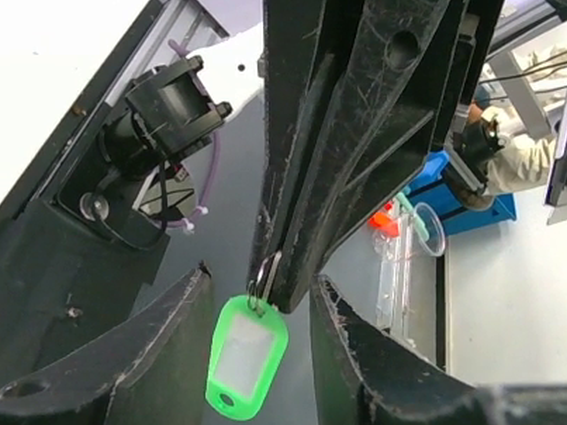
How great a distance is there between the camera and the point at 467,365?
242.3cm

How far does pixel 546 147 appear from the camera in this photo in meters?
1.41

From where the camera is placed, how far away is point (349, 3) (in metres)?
0.15

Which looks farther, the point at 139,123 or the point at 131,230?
the point at 131,230

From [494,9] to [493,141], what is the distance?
134.1cm

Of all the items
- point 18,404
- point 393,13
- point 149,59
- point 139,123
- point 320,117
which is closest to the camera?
point 18,404

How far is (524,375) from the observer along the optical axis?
7.305ft

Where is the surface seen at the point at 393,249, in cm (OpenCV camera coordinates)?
(18.7, 6.4, 94.6)

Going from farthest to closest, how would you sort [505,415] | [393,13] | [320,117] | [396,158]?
[396,158]
[320,117]
[393,13]
[505,415]

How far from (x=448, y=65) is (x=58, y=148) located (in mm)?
455

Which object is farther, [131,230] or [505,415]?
[131,230]

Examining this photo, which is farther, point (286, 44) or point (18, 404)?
point (286, 44)

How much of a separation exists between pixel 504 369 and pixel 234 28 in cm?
201.5

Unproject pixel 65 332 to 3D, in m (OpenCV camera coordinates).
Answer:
(-0.189, 0.104, 0.473)

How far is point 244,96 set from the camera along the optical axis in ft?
1.60

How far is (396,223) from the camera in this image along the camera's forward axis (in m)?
0.93

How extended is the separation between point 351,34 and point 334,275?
2.180 feet

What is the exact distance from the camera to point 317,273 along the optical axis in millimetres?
175

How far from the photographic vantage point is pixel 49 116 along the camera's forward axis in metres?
0.54

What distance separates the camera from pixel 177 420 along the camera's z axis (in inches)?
3.79

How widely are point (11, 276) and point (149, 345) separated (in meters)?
0.42

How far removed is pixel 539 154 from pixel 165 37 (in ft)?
3.54

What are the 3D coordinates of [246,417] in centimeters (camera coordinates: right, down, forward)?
(-1.1, 6.3, 16.8)
